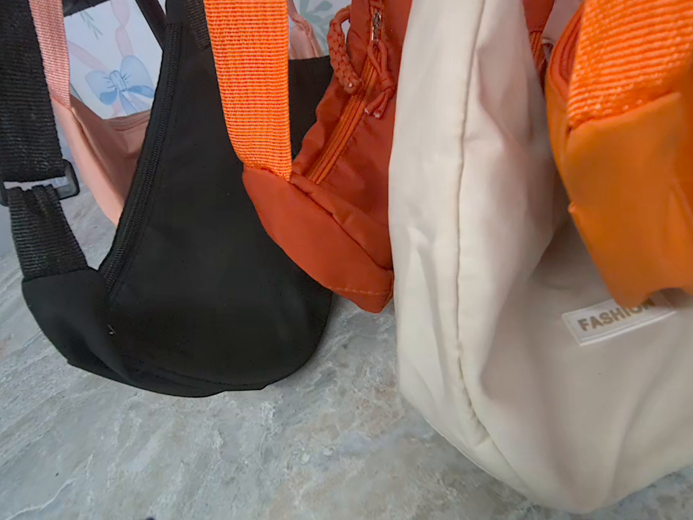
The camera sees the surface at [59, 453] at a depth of 35.4 cm.
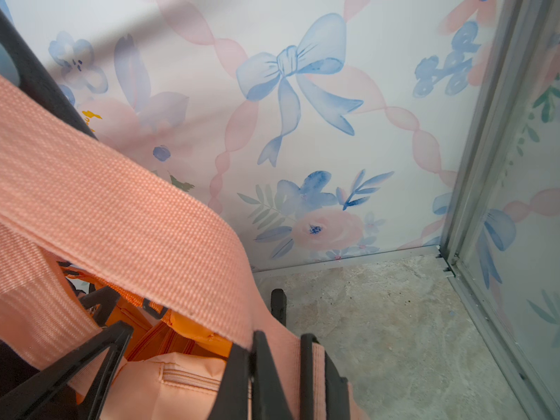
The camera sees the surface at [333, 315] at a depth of 47.3 cm.
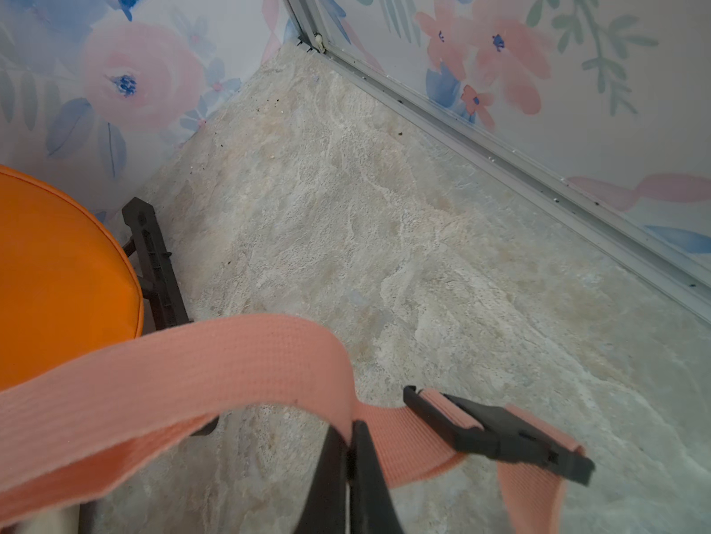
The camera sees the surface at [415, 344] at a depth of 25.2 cm.
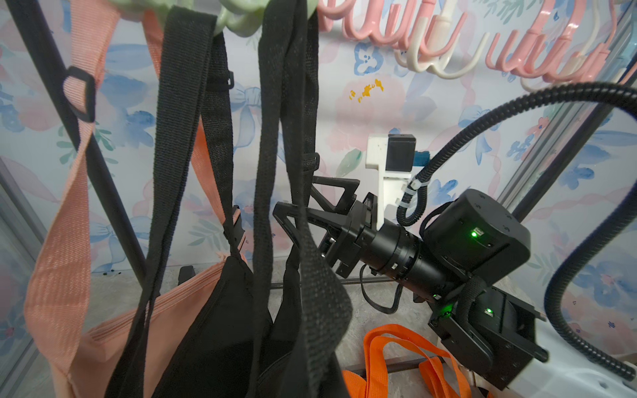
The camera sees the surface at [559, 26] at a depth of 47.5 cm.
